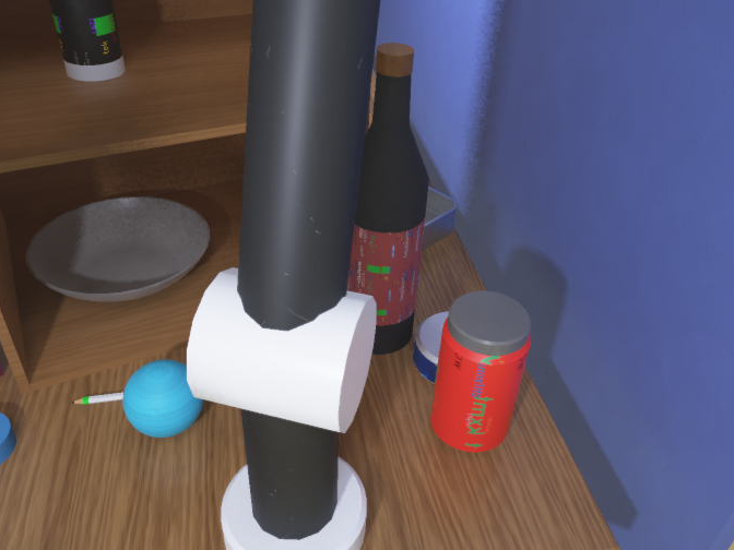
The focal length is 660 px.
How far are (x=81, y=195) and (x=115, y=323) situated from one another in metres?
0.239

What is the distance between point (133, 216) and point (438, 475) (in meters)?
0.485

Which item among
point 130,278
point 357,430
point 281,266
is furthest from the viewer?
point 130,278

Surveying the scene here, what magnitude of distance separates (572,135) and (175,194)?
51.7 cm

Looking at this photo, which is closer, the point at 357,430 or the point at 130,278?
the point at 357,430

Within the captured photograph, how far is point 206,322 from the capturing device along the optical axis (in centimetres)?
37.4

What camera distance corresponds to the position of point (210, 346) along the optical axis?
37.3cm

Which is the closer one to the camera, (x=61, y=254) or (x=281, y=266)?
(x=281, y=266)

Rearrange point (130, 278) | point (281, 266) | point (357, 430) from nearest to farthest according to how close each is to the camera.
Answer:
1. point (281, 266)
2. point (357, 430)
3. point (130, 278)

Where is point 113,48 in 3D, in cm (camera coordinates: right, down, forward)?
(-23.6, -21.0, 62.3)

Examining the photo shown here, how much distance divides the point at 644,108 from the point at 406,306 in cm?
27.9

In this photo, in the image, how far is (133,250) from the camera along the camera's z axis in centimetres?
78.7

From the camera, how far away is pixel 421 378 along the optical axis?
0.657 meters

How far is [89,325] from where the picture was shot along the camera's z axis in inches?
27.04

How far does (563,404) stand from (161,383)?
0.454 metres

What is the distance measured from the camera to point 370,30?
0.331 meters

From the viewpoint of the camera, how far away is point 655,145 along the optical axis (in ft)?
1.812

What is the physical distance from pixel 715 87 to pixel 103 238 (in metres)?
0.654

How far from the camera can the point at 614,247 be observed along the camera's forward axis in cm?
62.9

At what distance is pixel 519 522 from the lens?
0.534 metres

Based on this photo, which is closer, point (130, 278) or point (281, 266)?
point (281, 266)

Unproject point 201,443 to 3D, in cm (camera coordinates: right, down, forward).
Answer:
(-14.5, 14.8, 58.5)

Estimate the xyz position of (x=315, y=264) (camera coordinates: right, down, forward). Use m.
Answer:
(-0.028, -0.005, 0.357)
